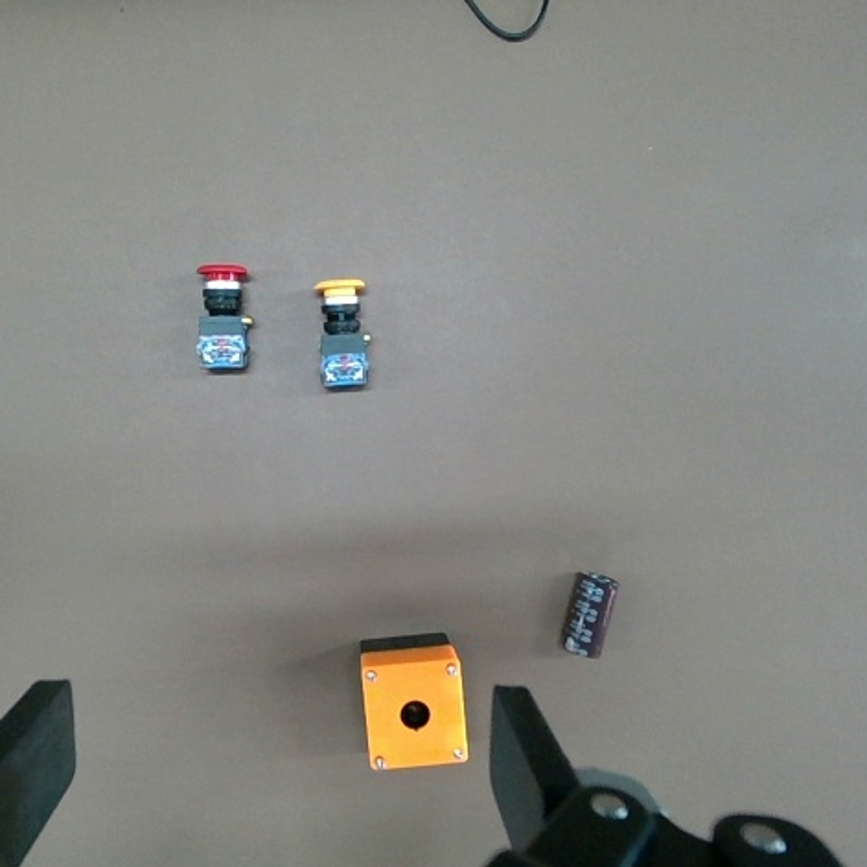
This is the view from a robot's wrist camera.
Distance, please: fingertips to the red cap.
Answer: 42.5 cm.
